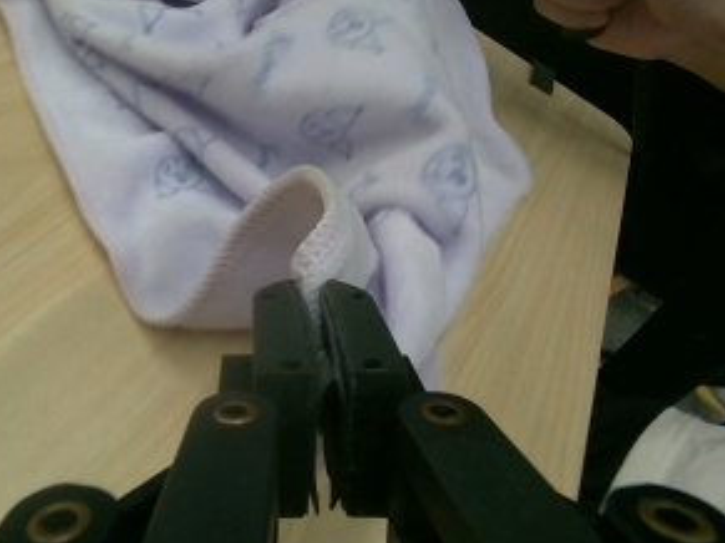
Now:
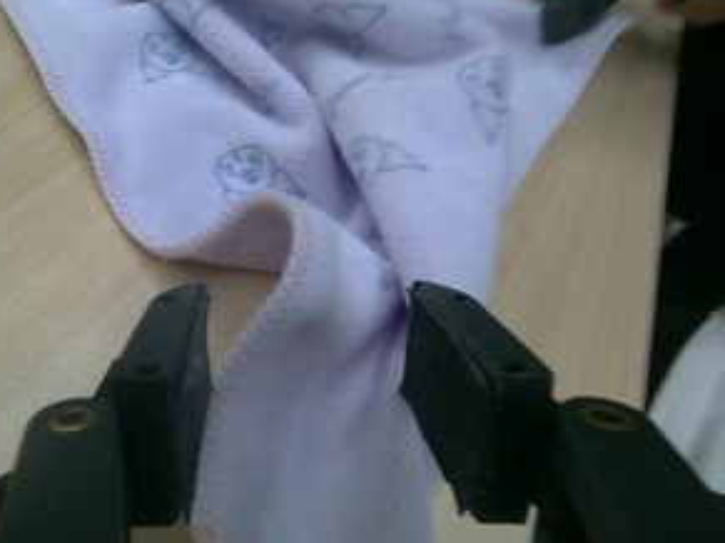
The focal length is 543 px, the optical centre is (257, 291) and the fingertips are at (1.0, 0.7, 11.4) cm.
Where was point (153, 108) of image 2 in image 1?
[164, 220]
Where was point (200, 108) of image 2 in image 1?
[203, 219]
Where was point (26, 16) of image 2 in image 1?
[65, 146]
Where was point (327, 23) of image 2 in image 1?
[315, 134]
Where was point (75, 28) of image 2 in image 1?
[105, 155]
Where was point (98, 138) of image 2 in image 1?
[119, 249]
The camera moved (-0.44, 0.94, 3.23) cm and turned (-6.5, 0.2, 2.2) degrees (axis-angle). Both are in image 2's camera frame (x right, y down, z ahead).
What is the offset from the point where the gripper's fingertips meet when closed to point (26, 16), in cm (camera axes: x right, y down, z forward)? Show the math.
In image 1: (65, 146)
Lens distortion: small
Corrected for the turn = (65, 146) rotated by (6.5, -0.2, -2.2) degrees = (49, 85)
Disparity in y = 85 - 16 = 69 px
Pixels from centre = 85 - 291 = -206 px
Depth = (focal length * move down - pixels from centre * move ahead) / disparity = (543 * 0.94 - (-206) * 3.23) / 69 = (510.42 - (-665.38)) / 69 = 1175.8 / 69 = 17.0 cm
Right of the camera ≈ -7.4 cm
Down from the camera ≈ -8.7 cm
Offset = (right, down, depth) - fingertips = (-7.4, -8.7, 17.0) - (1.0, 0.7, 11.4) = (-8.4, -9.4, 5.6) cm
Between the fingers? no
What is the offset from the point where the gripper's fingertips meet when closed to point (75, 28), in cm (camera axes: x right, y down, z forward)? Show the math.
In image 1: (105, 155)
Lens distortion: small
Corrected for the turn = (105, 155) rotated by (6.5, -0.2, -2.2) degrees = (91, 93)
Disparity in y = 93 - 28 = 65 px
Pixels from centre = 93 - 291 = -198 px
Depth = (focal length * move down - pixels from centre * move ahead) / disparity = (543 * 0.94 - (-198) * 3.23) / 65 = (510.42 - (-639.54)) / 65 = 1149.96 / 65 = 17.7 cm
Right of the camera = (x - centre x) * depth / focal length = (75 - 257) * 17.7 / 543 = -5.9 cm
Down from the camera = (y - centre y) * depth / focal length = (28 - 291) * 17.7 / 543 = -8.6 cm
Offset = (right, down, depth) - fingertips = (-5.9, -8.6, 17.7) - (1.0, 0.7, 11.4) = (-6.9, -9.3, 6.3) cm
Between the fingers? no
